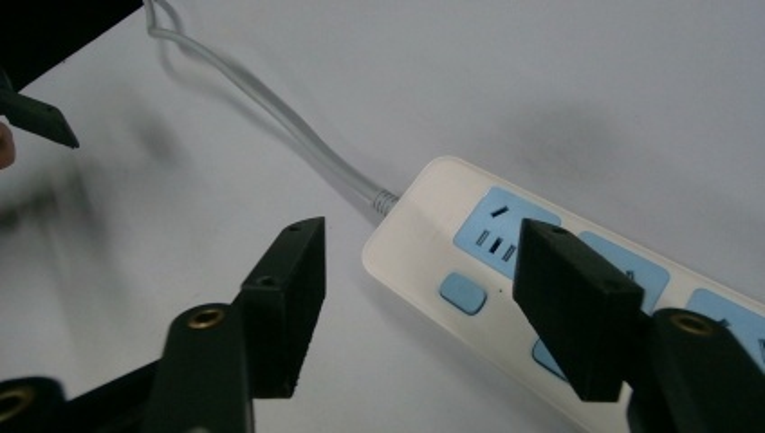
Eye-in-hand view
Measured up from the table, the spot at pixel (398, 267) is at 2.9 centimetres.
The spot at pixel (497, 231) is 3.0 centimetres above the table.
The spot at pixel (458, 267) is 2.9 centimetres above the table.
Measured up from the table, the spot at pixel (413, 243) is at 2.9 centimetres.
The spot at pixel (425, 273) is 2.9 centimetres above the table.
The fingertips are 8.8 centimetres off the table.
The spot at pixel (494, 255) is 2.9 centimetres above the table.
